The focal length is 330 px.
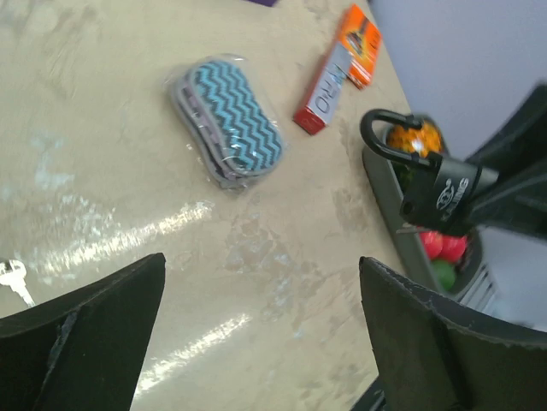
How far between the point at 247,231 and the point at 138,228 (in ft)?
0.447

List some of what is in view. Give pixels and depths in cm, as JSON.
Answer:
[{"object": "padlock", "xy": [449, 193], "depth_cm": 22.8}]

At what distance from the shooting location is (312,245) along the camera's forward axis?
50.2 cm

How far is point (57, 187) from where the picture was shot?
0.319 meters

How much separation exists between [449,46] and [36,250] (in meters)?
0.861

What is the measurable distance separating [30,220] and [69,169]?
0.199 ft

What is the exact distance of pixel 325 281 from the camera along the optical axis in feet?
1.641

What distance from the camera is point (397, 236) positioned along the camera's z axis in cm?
61.3

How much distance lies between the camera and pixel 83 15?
1.225 feet

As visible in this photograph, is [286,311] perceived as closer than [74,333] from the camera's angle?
No

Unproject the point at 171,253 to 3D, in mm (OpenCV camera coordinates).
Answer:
(-120, 50, 370)

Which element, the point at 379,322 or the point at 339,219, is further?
the point at 339,219

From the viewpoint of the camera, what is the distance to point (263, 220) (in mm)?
458

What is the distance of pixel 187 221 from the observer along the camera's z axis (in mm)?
392

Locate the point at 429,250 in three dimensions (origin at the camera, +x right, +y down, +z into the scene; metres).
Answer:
(0.266, 0.075, 0.588)

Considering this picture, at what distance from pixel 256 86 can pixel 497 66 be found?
54.6cm

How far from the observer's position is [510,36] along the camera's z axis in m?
0.670

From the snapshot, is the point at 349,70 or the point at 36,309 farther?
the point at 349,70
